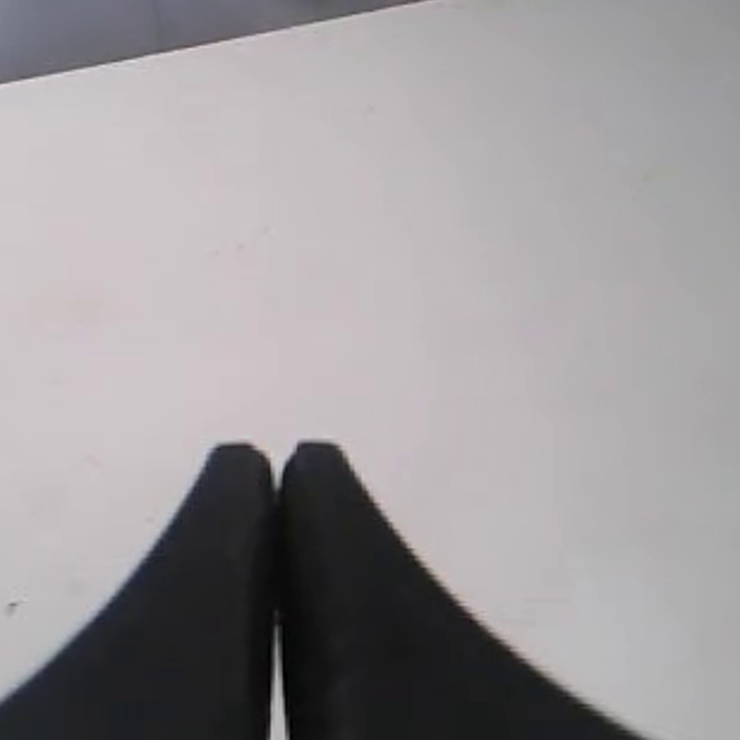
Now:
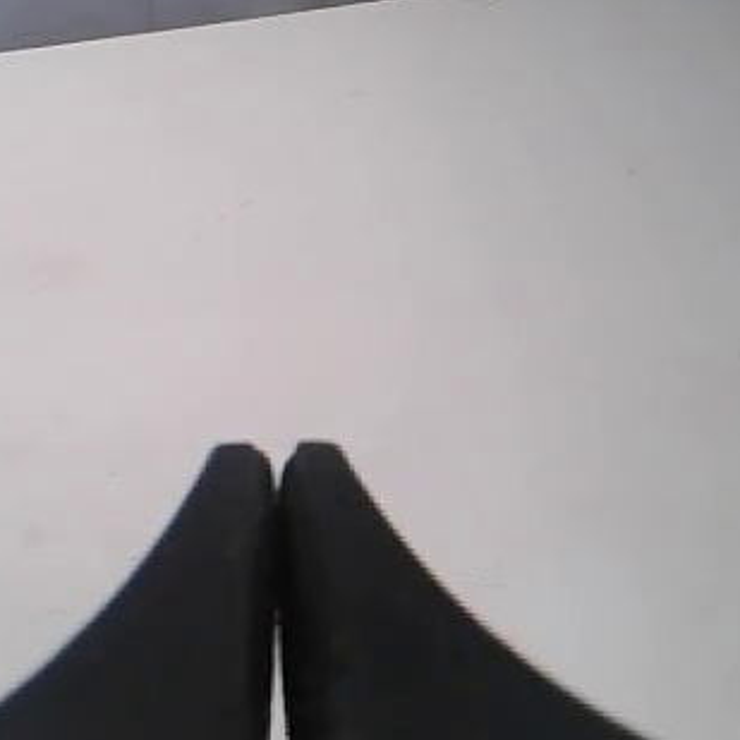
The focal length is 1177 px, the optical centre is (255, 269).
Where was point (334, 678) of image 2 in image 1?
on the gripper
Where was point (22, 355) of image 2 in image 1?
[51, 400]
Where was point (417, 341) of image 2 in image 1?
[438, 368]
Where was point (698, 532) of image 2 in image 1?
[722, 557]
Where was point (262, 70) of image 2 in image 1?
[272, 89]
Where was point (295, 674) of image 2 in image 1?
on the gripper
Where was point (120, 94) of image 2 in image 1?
[133, 121]
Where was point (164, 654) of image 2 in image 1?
on the gripper
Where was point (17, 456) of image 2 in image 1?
[51, 505]
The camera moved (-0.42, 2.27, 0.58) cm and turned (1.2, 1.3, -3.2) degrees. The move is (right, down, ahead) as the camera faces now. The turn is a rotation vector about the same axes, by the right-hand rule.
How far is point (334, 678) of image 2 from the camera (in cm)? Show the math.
Match in image 1: it moves with the camera, so can't triangulate
Depth ≈ 7.4 cm
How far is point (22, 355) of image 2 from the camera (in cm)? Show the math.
Match in image 1: (51, 400)
Lens distortion: small
With the camera's turn undone = (51, 400) rotated by (-1.2, -1.3, 3.2) degrees = (15, 413)
Shift in y = 413 - 355 = 58 px
Pixels from centre = 413 - 269 = 144 px
Depth = (focal length × move down - pixels from centre × move ahead) / shift = (1177 × 2.27 - 144 × 0.58) / 58 = (2671.79 - 83.52) / 58 = 2588.27 / 58 = 44.6 cm
